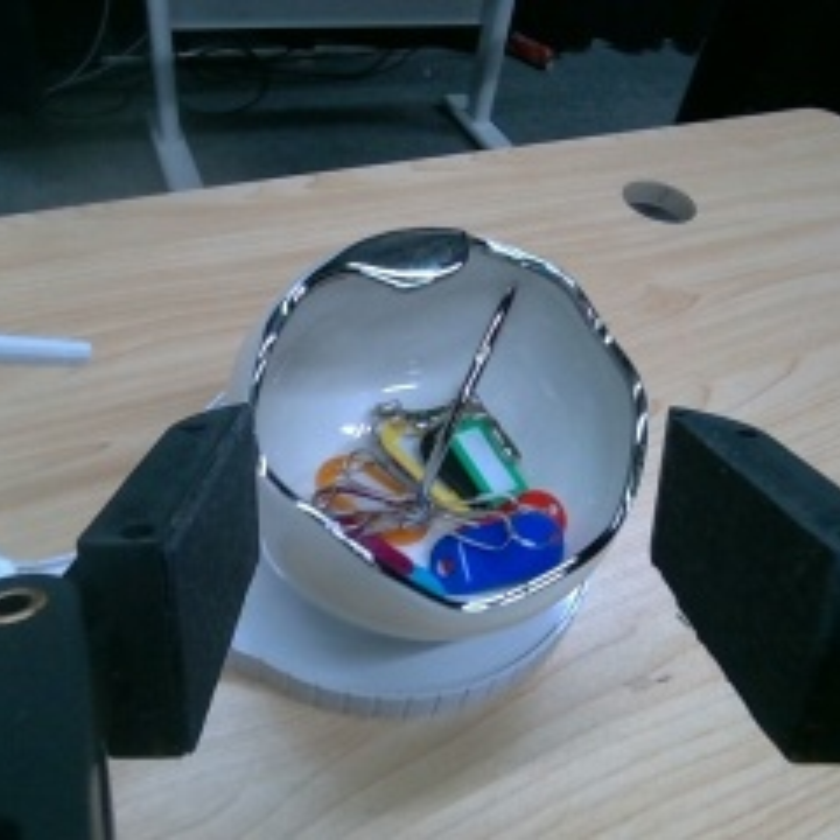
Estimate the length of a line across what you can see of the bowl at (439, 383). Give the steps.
Physical span ≈ 12.2 cm
Edges: (399, 233), (490, 628)
Span in pixels = √((490 - 399)² + (628 - 233)²) = 405 px
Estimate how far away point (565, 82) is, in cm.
222.1
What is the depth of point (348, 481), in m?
0.285
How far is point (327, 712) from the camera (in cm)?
25.5
